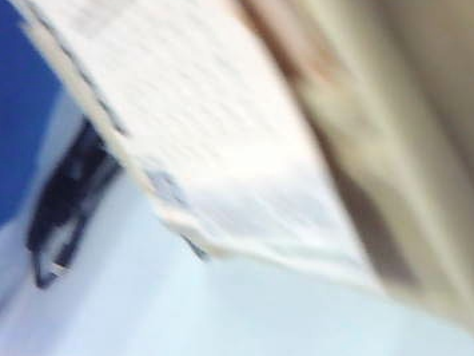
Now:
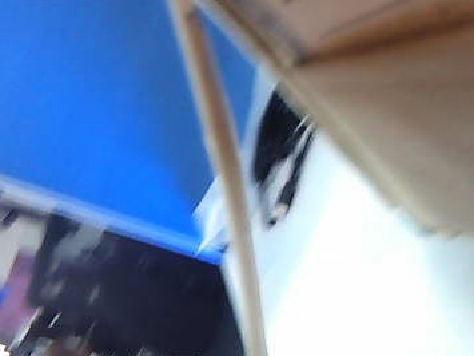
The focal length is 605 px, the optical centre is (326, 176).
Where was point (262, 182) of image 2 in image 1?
[37, 246]
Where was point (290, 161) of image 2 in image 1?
[71, 223]
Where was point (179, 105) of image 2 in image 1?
out of view
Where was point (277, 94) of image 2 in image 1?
[64, 162]
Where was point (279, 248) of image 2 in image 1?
[54, 303]
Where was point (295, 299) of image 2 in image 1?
[70, 342]
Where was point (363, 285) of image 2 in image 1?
[143, 309]
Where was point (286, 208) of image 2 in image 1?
[65, 265]
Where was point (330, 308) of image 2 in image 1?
[108, 337]
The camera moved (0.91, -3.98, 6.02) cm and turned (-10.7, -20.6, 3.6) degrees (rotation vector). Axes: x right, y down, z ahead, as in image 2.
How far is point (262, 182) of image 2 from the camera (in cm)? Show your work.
In image 1: (37, 246)
Lens distortion: small
Corrected for the turn = (37, 246) rotated by (10.7, 20.6, -3.6) degrees = (276, 140)
Parallax in y = 140 - 182 = -42 px
Pixels from centre = 140 - 176 = -36 px
Depth = (focal length * move down - pixels from centre * move ahead) / parallax = (605 * (-3.98) - (-36) * 6.02) / (-42) = (-2407.9 - (-216.72)) / (-42) = -2191.18 / (-42) = 52.2 cm
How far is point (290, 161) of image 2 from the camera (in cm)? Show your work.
In image 1: (71, 223)
Lens distortion: small
Corrected for the turn = (71, 223) rotated by (10.7, 20.6, -3.6) degrees = (302, 117)
Parallax in y = 117 - 161 = -44 px
Pixels from centre = 117 - 176 = -59 px
Depth = (focal length * move down - pixels from centre * move ahead) / parallax = (605 * (-3.98) - (-59) * 6.02) / (-44) = (-2407.9 - (-355.18)) / (-44) = -2052.72 / (-44) = 46.7 cm
